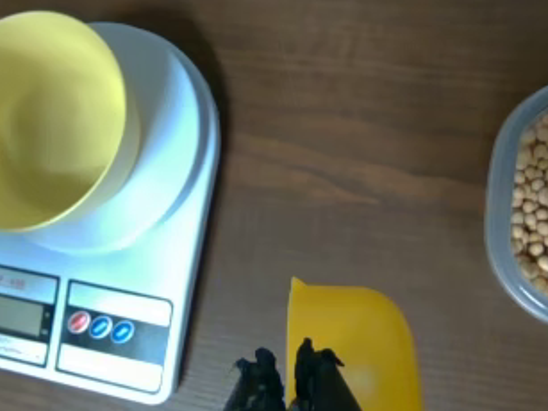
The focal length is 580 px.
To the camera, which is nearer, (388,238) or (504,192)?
(504,192)

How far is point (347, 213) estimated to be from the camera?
0.347 m

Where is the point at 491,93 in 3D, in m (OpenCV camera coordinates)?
(0.130, -0.067, 0.344)

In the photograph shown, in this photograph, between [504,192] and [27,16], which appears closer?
[504,192]

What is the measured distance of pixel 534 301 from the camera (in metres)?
0.255

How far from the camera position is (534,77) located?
34.1 centimetres

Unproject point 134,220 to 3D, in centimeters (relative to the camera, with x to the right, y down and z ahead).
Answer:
(-8.0, 0.9, 33.2)

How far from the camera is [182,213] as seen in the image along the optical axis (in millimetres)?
341

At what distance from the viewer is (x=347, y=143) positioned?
1.161 feet

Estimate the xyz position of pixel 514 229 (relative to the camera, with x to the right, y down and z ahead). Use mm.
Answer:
(113, 11, 272)

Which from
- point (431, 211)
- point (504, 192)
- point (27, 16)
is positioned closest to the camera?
point (504, 192)

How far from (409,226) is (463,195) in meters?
0.036

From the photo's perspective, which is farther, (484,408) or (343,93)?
(343,93)

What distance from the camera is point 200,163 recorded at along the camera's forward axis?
1.112 ft

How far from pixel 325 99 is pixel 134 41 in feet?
0.398

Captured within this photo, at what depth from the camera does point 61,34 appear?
1.033 feet

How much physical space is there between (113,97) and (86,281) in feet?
0.360

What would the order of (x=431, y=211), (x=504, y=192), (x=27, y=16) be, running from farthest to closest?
(x=431, y=211)
(x=27, y=16)
(x=504, y=192)

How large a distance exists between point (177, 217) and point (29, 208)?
0.083m

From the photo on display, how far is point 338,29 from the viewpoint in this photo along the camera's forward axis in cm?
36.7

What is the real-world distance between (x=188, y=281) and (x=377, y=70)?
0.172 m

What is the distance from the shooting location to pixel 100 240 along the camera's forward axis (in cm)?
33.6

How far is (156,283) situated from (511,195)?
0.649ft
